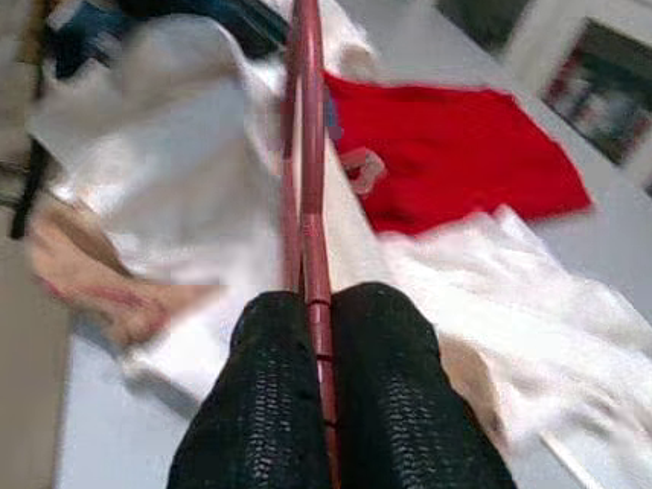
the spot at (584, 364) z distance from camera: 16 inches.
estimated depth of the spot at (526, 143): 29 inches.
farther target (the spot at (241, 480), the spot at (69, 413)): The spot at (69, 413).
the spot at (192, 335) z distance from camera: 12 inches.
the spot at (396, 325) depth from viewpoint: 3 inches.
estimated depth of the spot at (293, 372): 3 inches.
